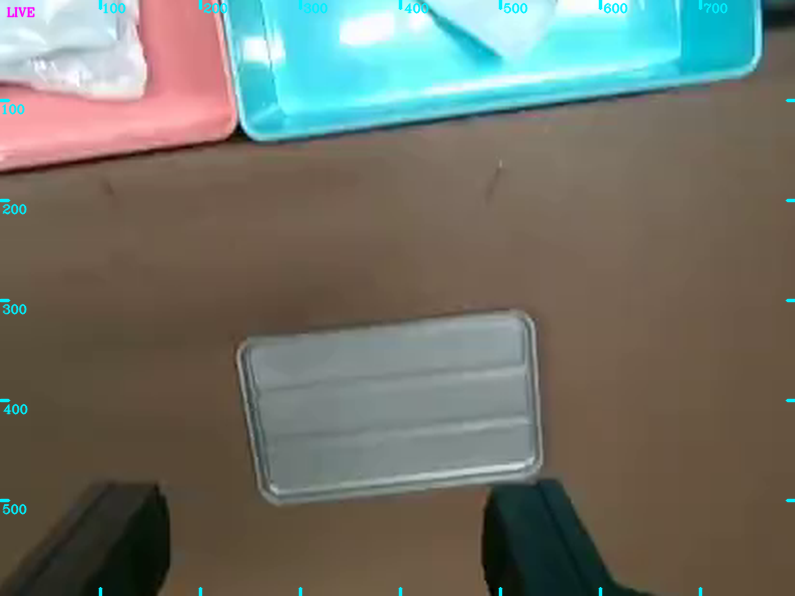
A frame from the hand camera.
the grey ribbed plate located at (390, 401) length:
9.4 inches
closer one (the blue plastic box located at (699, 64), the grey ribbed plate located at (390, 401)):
The blue plastic box
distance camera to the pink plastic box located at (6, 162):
19.2 inches
